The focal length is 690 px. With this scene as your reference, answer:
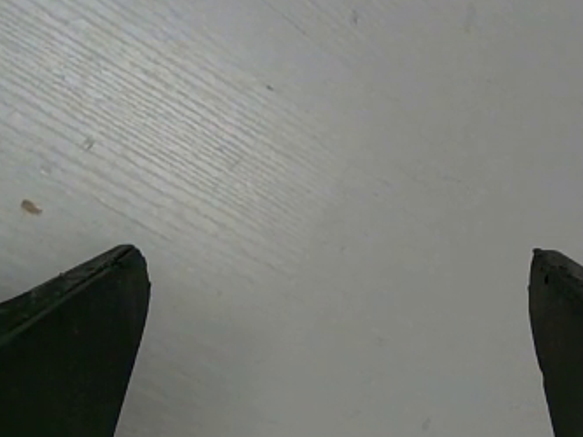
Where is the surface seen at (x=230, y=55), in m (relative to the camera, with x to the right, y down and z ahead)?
(-0.024, -0.065, 0.275)

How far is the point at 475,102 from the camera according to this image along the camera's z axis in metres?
0.326

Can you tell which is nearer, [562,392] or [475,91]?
[562,392]

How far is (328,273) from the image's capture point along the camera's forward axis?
0.975 feet

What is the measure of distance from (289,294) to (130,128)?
0.305 ft

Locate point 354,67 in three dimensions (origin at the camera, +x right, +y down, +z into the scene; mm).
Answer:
(28, -66, 298)

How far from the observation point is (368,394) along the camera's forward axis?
0.309m

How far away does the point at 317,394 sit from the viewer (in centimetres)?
29.8

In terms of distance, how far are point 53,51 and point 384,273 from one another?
163 millimetres

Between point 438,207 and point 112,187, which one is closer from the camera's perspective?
point 112,187

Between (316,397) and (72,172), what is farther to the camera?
(316,397)

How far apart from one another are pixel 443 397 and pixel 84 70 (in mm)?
215

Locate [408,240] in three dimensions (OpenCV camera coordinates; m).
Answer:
(0.054, 0.010, 0.314)

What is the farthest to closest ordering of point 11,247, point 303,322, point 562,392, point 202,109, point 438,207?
point 438,207 > point 303,322 > point 202,109 > point 11,247 > point 562,392

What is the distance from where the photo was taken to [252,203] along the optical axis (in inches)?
11.09

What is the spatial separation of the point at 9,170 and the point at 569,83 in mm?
273

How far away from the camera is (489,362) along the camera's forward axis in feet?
1.107

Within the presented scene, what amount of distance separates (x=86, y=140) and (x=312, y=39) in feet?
0.333

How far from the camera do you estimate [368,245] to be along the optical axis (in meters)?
0.305

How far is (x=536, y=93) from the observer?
0.343 metres

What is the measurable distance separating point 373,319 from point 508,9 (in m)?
0.168

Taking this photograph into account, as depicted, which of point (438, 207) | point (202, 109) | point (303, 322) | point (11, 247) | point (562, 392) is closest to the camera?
point (562, 392)

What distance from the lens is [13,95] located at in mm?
244
